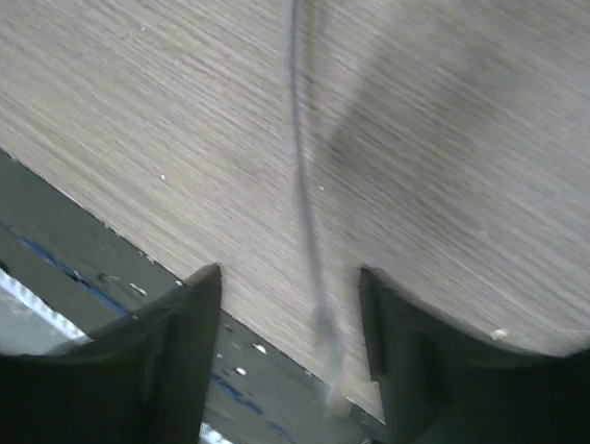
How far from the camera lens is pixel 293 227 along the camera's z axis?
212mm

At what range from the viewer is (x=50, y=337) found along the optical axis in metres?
0.35

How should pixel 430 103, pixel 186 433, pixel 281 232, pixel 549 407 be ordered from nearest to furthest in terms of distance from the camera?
pixel 549 407
pixel 186 433
pixel 430 103
pixel 281 232

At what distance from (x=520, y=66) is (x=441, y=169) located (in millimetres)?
48

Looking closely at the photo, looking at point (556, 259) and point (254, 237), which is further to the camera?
point (254, 237)

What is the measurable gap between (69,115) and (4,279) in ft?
0.60

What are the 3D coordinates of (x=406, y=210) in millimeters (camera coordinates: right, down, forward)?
(51, -5, 186)

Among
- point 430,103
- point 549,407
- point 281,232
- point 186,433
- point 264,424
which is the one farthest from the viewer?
point 264,424

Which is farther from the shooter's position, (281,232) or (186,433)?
(281,232)

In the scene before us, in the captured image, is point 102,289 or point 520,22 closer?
point 520,22

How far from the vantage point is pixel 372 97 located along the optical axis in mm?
172

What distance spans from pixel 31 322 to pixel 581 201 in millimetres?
399

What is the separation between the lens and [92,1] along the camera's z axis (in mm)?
202

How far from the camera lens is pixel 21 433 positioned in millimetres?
40

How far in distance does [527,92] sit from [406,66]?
4.6cm

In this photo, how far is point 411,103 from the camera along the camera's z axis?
0.17 meters

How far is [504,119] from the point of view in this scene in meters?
0.16

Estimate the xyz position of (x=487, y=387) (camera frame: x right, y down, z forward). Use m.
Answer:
(0.022, 0.019, 0.045)

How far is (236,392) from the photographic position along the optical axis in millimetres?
283

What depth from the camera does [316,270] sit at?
21.8 cm

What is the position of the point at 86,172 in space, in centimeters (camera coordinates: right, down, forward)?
(-12.8, -3.0, 25.2)

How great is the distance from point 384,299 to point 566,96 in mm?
109

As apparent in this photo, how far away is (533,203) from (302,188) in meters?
0.10
